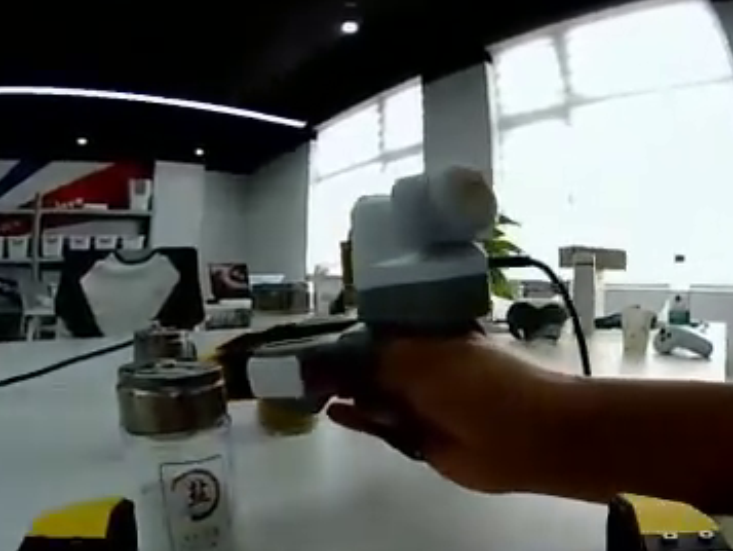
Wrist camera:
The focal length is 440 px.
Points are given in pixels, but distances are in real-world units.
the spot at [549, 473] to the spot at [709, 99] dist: 8 ft
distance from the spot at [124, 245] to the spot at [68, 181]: 4 ft
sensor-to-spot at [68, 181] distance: 13 ft
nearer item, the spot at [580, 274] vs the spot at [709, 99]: the spot at [580, 274]
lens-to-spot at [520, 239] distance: 9 ft
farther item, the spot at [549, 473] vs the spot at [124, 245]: the spot at [124, 245]
